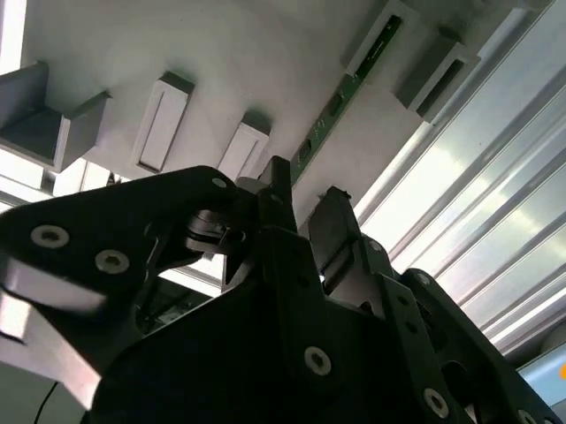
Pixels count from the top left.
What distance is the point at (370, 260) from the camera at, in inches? 4.5 in.
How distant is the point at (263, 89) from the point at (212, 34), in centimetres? 3.7 cm.
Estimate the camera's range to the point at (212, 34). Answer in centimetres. 17.4 cm.
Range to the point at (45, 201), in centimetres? 7.3 cm.
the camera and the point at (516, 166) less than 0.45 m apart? Yes.
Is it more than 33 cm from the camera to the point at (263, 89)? No.
